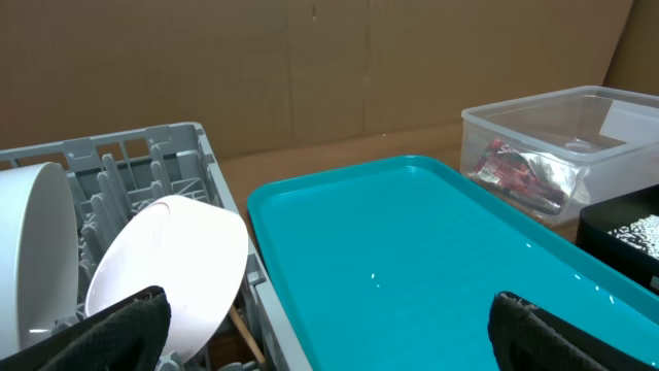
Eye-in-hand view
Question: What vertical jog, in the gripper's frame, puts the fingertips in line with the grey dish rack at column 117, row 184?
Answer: down: 10.8 cm

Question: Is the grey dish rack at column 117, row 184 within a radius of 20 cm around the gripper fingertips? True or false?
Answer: false

